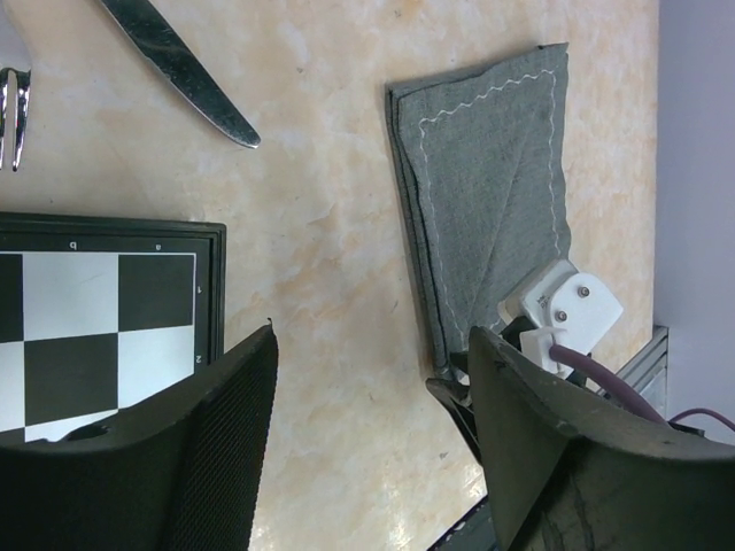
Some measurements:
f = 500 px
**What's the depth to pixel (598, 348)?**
About 25.8 inches

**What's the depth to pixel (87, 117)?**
About 8.8 inches

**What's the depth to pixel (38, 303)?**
About 7.9 inches

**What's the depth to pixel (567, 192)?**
About 21.8 inches

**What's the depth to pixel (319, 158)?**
About 12.4 inches

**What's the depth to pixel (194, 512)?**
About 3.2 inches

